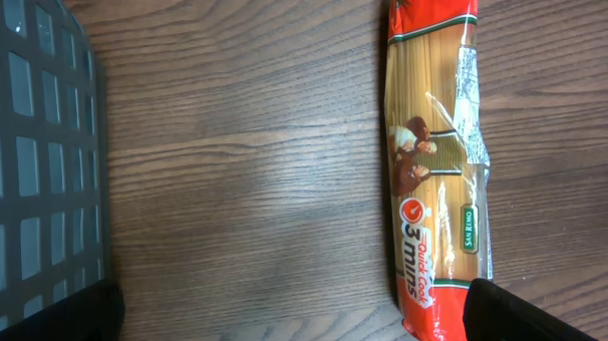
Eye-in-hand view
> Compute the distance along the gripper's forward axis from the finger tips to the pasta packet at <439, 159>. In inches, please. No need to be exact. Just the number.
5
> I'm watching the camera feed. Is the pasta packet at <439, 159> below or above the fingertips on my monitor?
Above.
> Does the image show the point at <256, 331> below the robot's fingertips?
Yes.
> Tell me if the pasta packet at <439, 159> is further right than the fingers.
Yes.
